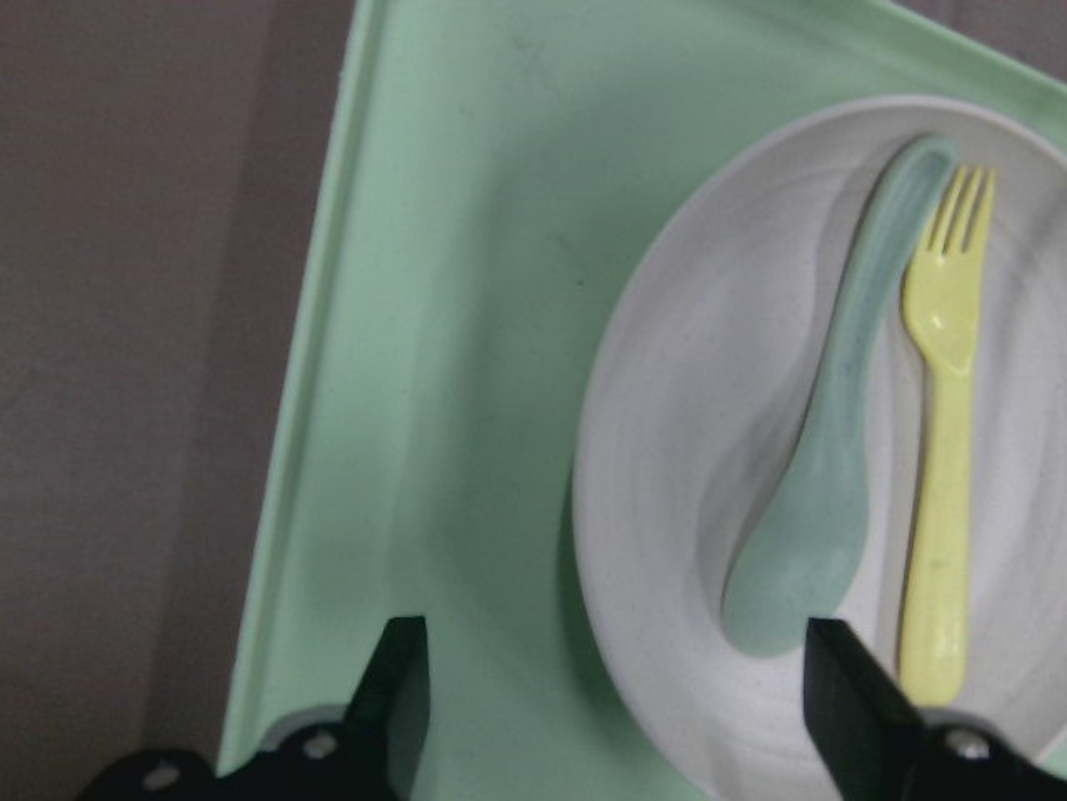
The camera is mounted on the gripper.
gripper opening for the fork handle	1.8 centimeters
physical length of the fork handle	10.6 centimeters
